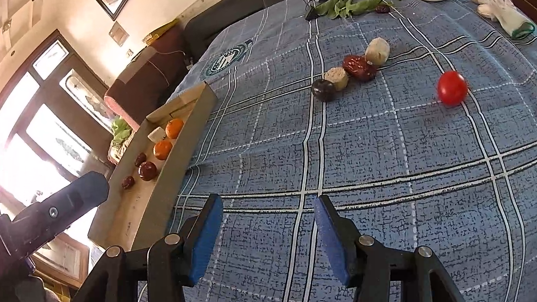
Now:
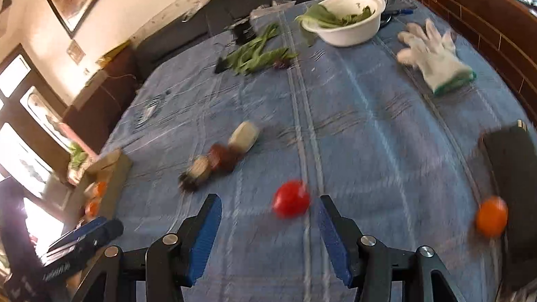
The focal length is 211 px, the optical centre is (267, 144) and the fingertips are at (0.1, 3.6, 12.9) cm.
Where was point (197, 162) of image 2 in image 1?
[332, 71]
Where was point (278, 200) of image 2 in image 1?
[443, 90]
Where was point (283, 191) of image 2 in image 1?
[446, 82]
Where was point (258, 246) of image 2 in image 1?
[433, 135]
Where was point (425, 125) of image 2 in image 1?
[515, 52]
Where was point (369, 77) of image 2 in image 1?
[463, 20]
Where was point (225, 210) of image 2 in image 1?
[380, 110]
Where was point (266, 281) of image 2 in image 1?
[451, 166]
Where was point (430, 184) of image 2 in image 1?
[532, 89]
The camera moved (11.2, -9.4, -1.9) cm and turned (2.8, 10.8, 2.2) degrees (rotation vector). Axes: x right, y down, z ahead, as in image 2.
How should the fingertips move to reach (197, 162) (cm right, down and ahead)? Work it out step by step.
Same point in image 1: (332, 71)
Lens distortion: too large to triangulate
Depth ≈ 25.0 cm
Right of the camera ≈ -8.6 cm
Down from the camera ≈ 2.3 cm
From the fingertips = (right, down, depth) - fingertips = (-8.6, 2.3, 25.0) - (0.1, 3.6, 12.9) = (-8.7, -1.3, 12.1) cm
Is that point where the fingertips would close? no
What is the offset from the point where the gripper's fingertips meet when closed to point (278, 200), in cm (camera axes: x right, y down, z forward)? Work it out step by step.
Same point in image 1: (443, 90)
Lens distortion: too large to triangulate
Depth ≈ 16.8 cm
Right of the camera = (x - centre x) · depth / focal length = (278 - 267) · 16.8 / 211 = 0.9 cm
Down from the camera = (y - centre y) · depth / focal length = (200 - 144) · 16.8 / 211 = 4.5 cm
From the fingertips = (right, down, depth) - fingertips = (0.9, 4.5, 16.8) - (0.1, 3.6, 12.9) = (0.8, 0.9, 3.9) cm
Is that point where the fingertips would close? no
